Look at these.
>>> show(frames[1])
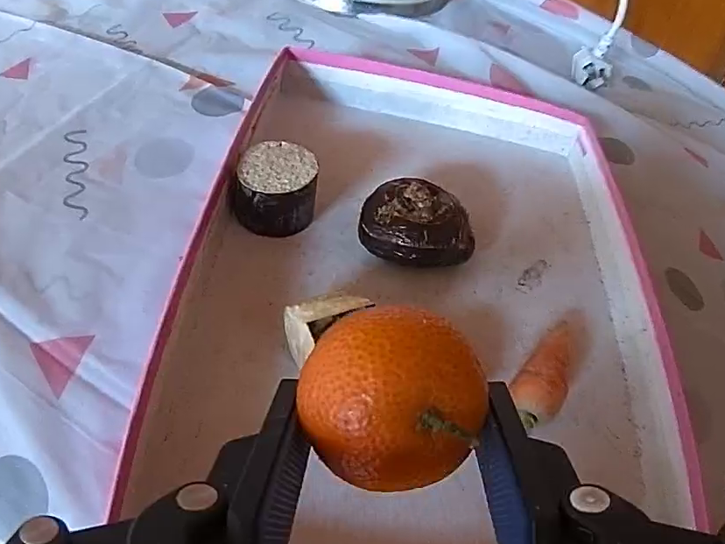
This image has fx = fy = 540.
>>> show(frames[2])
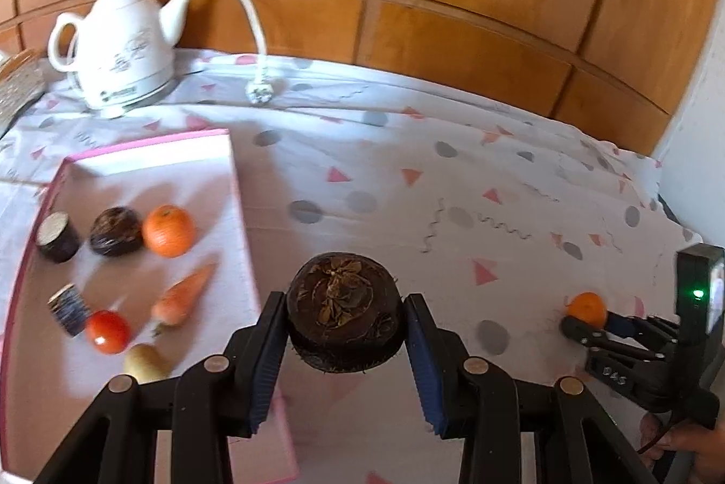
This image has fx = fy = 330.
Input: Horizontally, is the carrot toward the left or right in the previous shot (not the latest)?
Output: right
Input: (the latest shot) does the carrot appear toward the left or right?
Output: left
